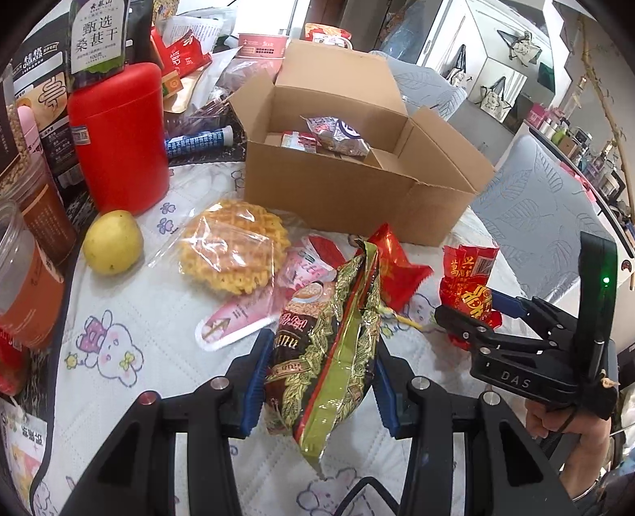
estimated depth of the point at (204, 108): 28.3 centimetres
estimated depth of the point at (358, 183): 20.1 centimetres
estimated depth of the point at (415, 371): 17.7 centimetres
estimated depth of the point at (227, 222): 19.1 centimetres
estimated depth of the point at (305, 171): 19.2 centimetres
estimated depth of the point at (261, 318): 17.8 centimetres
